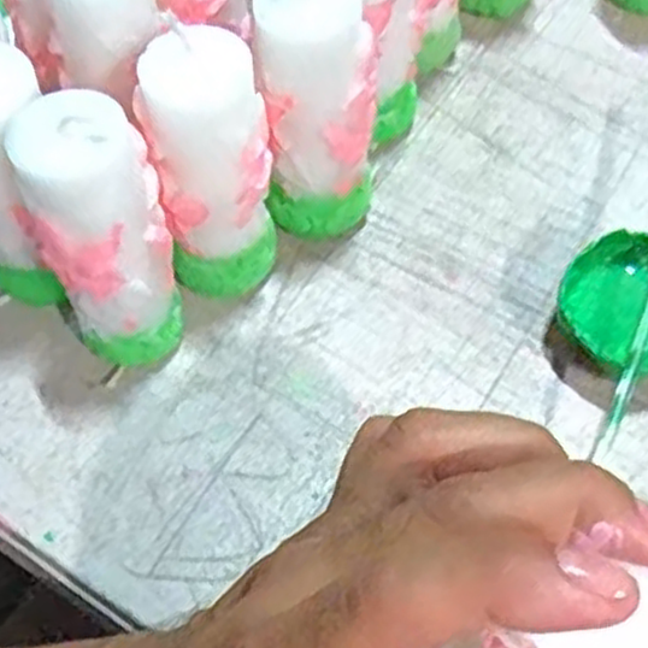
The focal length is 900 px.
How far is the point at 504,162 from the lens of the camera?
1.294 feet

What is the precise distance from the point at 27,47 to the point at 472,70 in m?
0.203

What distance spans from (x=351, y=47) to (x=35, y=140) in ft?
0.356

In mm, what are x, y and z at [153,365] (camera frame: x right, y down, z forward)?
(-65, 16, 339)

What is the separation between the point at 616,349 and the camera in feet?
1.086

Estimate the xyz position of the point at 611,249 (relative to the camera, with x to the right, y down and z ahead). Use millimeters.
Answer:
(106, -27, 338)

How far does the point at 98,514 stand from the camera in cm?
31.3

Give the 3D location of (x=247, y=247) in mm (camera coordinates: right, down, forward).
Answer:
(-29, -29, 337)

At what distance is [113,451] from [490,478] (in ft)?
0.551

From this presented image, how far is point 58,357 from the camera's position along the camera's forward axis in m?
0.345

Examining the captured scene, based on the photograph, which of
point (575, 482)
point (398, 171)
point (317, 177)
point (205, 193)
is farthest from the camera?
point (398, 171)

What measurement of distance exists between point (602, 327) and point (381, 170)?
11.5cm

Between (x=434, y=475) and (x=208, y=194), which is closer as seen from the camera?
(x=434, y=475)

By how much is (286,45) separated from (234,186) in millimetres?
50

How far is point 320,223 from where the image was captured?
1.187ft

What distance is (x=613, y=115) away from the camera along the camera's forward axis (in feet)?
1.336

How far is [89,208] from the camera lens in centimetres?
26.7

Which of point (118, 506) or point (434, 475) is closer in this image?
point (434, 475)

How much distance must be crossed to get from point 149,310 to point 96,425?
5.0 centimetres

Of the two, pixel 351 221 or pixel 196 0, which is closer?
pixel 196 0

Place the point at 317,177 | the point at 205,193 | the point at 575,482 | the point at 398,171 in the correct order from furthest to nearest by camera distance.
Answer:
the point at 398,171
the point at 317,177
the point at 205,193
the point at 575,482

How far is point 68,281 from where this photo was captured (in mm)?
299

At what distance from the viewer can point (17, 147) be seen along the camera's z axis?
0.260 metres
